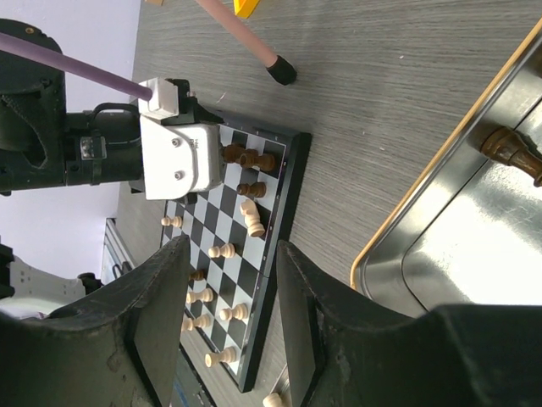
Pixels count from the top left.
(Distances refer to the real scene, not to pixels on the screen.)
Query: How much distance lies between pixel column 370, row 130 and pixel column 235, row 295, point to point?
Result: Close to 0.229 m.
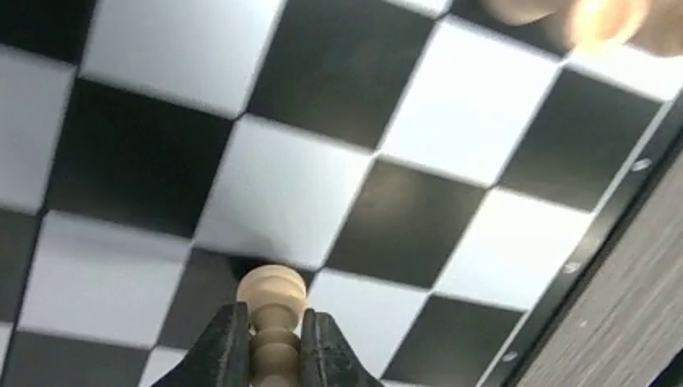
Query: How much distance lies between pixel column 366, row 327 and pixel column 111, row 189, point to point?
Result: Close to 0.075 m.
